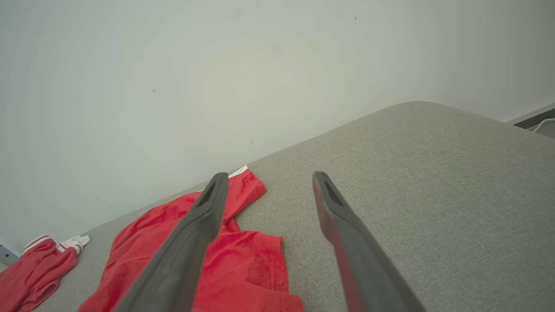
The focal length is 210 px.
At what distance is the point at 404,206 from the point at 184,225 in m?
0.25

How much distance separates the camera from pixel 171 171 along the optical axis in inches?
26.23

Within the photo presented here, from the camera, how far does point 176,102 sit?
58.0 centimetres

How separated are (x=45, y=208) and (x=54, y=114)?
0.37 meters

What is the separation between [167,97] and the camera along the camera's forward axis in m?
0.57

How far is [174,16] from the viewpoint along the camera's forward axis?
500 millimetres

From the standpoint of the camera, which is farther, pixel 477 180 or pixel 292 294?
pixel 477 180

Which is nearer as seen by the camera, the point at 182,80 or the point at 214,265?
the point at 214,265

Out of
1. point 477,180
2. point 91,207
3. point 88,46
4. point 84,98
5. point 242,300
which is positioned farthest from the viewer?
point 91,207

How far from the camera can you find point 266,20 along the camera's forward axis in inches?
20.17

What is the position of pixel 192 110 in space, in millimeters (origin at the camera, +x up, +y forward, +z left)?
(124, 591, 233)

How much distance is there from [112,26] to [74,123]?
297 millimetres

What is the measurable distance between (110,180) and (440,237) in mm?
833

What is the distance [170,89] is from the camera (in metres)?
0.57

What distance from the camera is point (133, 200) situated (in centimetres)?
70.5

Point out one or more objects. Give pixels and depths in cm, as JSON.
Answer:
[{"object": "garment", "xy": [243, 264], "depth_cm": 22.2}]

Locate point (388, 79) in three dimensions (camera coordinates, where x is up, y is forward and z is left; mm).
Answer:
(209, 586, -313)

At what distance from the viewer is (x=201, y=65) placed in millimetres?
546
